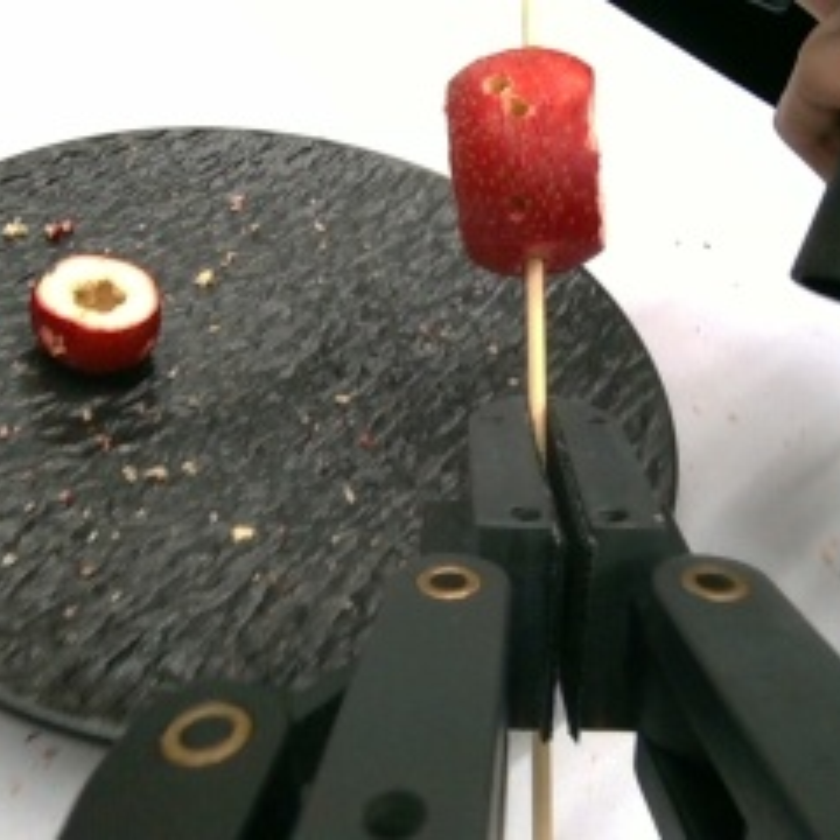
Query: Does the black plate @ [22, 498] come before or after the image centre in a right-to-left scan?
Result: After.
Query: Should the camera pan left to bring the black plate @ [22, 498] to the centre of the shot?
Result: Yes.
